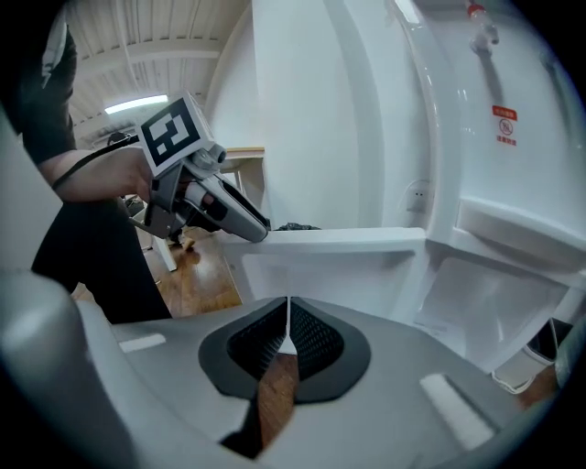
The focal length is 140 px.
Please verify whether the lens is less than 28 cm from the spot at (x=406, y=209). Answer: no
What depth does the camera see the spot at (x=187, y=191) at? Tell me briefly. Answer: The spot at (x=187, y=191) sits 11.3 cm from the camera.
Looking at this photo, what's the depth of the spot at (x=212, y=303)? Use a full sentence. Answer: Along the camera's viewing axis, the spot at (x=212, y=303) is 54.0 cm out.
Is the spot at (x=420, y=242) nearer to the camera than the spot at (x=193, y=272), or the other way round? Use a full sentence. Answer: Checking the spot at (x=193, y=272) against the spot at (x=420, y=242), the one with less depth is the spot at (x=420, y=242).
